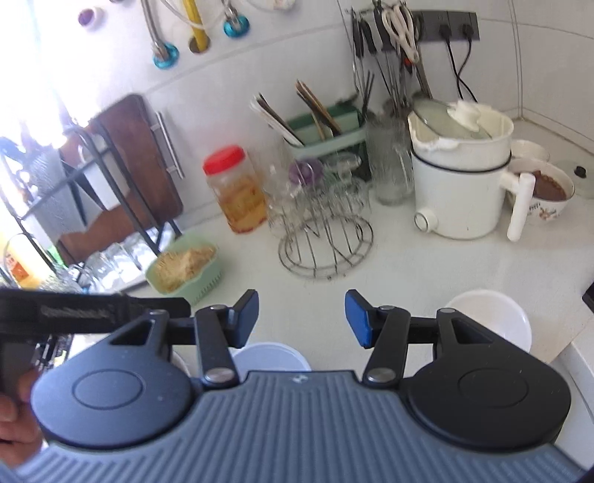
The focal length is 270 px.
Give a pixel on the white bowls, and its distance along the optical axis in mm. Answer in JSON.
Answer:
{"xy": [267, 356], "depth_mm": 305}

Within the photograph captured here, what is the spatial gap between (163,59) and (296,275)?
1.628 ft

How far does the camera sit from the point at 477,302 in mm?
269

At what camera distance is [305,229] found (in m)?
0.521

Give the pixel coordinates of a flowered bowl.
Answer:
(545, 197)

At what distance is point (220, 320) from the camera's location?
9.2 centimetres

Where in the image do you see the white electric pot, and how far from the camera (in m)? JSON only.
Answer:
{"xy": [460, 197], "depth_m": 0.345}

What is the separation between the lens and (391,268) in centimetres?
40.0

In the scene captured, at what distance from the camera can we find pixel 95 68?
1.304 ft

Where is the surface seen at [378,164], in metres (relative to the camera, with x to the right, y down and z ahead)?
(0.142, -0.113, 0.475)

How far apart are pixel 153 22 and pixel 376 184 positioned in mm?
565

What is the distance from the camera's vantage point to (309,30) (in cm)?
46.9

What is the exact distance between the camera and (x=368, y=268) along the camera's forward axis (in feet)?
1.352

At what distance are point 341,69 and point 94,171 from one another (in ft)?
1.773

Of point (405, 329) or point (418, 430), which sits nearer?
point (418, 430)

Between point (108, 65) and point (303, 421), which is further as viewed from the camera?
point (108, 65)

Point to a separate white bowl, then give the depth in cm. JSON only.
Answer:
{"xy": [493, 319], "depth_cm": 26.0}

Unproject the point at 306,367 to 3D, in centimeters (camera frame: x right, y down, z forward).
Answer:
(0.6, 15.6, 27.6)

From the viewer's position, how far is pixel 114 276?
0.563 meters

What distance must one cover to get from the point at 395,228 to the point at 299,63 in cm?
38.8

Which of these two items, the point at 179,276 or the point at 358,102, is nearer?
the point at 179,276
